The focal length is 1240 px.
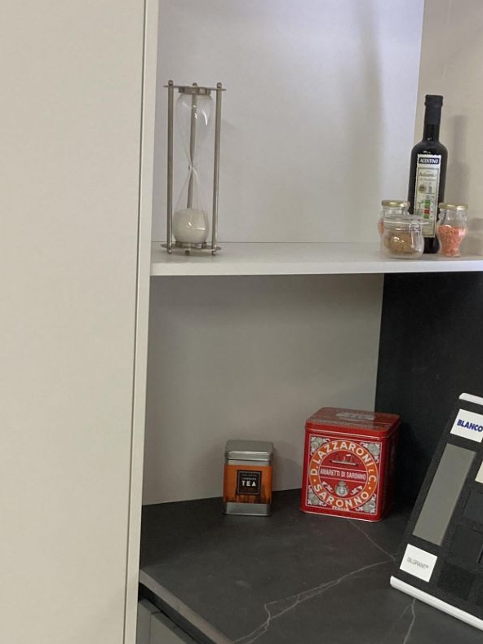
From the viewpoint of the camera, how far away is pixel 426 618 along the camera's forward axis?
72.8 inches

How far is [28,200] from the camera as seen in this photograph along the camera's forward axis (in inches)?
70.4

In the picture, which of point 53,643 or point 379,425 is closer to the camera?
point 53,643

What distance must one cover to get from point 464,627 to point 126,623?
538 mm

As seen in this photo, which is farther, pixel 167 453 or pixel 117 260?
pixel 167 453

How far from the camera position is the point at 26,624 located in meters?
1.89

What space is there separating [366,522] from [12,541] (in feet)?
2.39

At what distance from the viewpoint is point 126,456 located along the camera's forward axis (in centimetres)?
193

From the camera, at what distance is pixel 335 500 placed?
2316mm

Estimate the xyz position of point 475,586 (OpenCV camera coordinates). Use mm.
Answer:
(350, 397, 1830)

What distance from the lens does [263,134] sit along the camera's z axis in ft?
7.61

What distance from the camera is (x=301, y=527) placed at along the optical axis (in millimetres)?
2251

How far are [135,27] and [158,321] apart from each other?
2.04 feet

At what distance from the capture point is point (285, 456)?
245 cm

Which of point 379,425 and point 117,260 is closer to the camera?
point 117,260

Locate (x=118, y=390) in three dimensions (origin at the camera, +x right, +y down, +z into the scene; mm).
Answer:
(-187, 106, 1903)

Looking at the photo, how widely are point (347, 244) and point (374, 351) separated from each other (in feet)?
0.81

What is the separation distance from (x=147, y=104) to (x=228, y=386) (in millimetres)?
691

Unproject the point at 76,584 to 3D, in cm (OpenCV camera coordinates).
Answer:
(-26, 41, 192)

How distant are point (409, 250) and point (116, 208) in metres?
0.60

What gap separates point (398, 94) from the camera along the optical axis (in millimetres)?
2426
